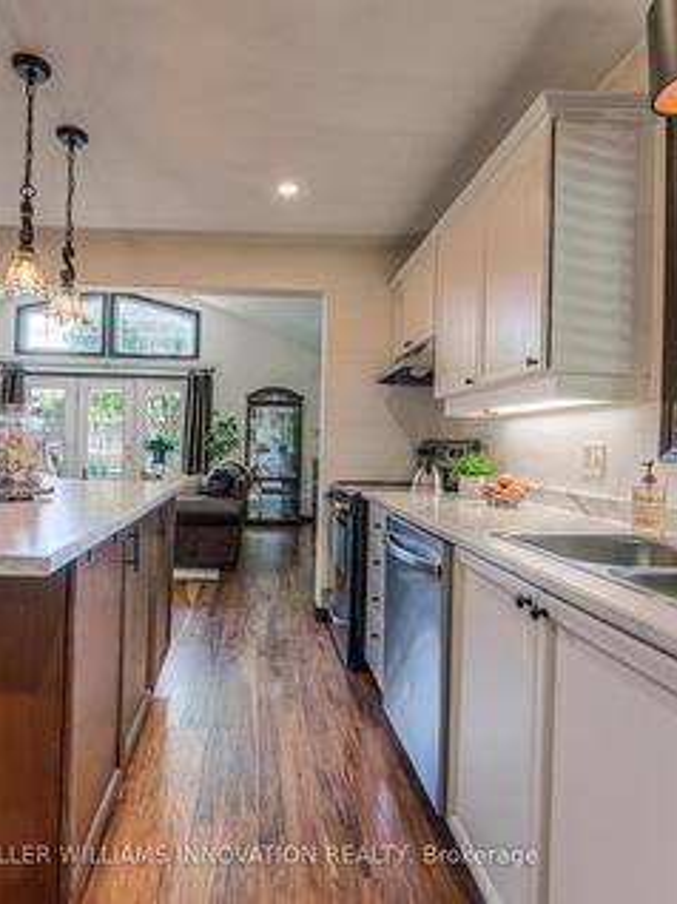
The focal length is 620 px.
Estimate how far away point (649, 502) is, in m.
1.753
